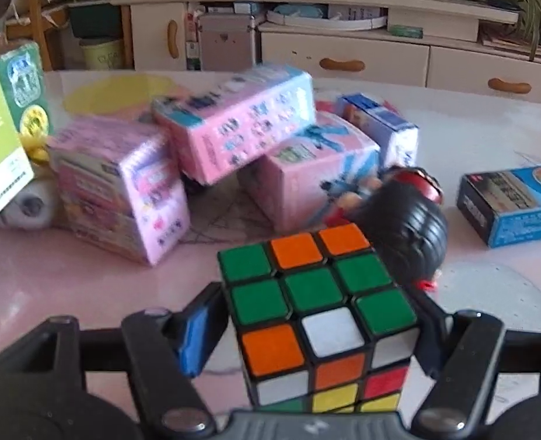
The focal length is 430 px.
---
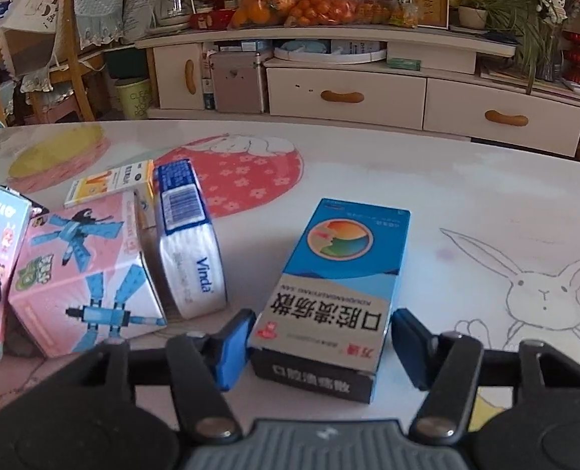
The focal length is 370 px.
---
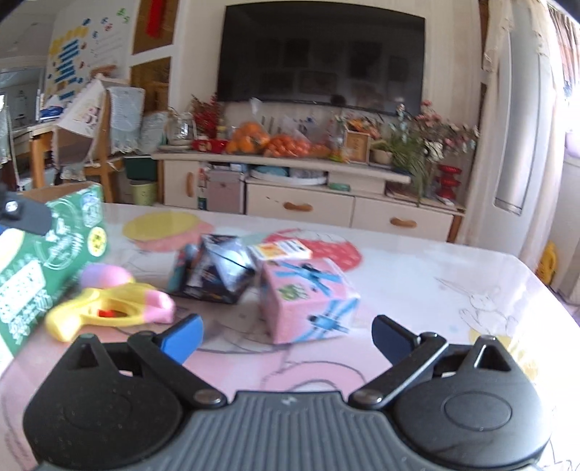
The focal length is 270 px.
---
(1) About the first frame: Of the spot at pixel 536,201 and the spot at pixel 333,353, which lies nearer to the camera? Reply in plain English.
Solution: The spot at pixel 333,353, it seems.
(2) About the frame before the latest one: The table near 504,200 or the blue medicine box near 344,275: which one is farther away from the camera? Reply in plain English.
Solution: My answer is the table.
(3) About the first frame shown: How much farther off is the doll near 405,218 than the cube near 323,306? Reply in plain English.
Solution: Looks like 90 millimeters.
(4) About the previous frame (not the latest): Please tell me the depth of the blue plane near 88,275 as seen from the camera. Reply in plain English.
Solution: The depth is 137 millimeters.
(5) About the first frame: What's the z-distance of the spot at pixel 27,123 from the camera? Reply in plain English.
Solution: Roughly 345 millimeters.
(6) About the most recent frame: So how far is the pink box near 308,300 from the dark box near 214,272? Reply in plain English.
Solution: Somewhere around 83 millimeters.
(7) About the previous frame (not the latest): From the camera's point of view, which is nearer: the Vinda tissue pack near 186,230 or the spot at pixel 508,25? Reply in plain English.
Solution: It looks like the Vinda tissue pack near 186,230 is nearer.
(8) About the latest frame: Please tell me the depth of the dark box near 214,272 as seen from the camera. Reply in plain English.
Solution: I'd say 220 millimeters.
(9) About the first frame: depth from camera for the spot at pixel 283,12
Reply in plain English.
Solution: Its depth is about 1272 millimeters.
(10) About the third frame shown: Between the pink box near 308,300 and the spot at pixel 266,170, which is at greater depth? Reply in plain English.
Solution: Farther: the spot at pixel 266,170
